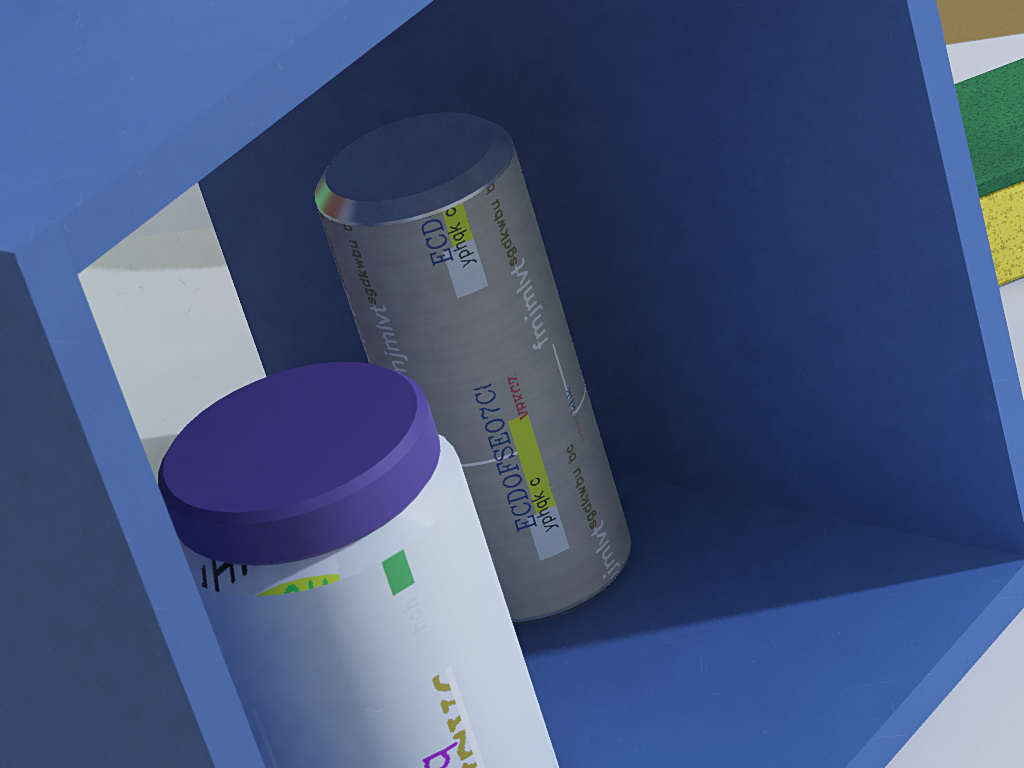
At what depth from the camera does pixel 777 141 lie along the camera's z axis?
83.6 cm

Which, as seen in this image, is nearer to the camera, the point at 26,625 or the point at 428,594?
the point at 26,625

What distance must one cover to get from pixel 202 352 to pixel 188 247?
0.262 feet

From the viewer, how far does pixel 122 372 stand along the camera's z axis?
3.631ft

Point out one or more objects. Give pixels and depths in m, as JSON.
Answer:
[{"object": "can", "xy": [480, 345], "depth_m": 0.850}]

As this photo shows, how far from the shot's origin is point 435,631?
0.769 meters

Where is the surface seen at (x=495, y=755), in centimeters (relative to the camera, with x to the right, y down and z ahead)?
(-0.4, 8.9, 79.2)

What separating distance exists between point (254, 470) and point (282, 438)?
13 mm

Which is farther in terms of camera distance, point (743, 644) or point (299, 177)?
point (299, 177)

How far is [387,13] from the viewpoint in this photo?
64.7 cm

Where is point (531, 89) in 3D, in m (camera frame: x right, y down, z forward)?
(0.005, -0.078, 0.882)

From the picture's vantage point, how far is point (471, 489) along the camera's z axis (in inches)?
34.34

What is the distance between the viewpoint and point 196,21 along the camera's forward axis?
65.0 cm

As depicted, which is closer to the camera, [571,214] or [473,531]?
[473,531]

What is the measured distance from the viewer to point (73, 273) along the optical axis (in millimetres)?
593

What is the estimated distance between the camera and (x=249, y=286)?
39.80 inches

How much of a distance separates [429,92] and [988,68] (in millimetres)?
289

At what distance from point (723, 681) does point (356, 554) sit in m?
0.139
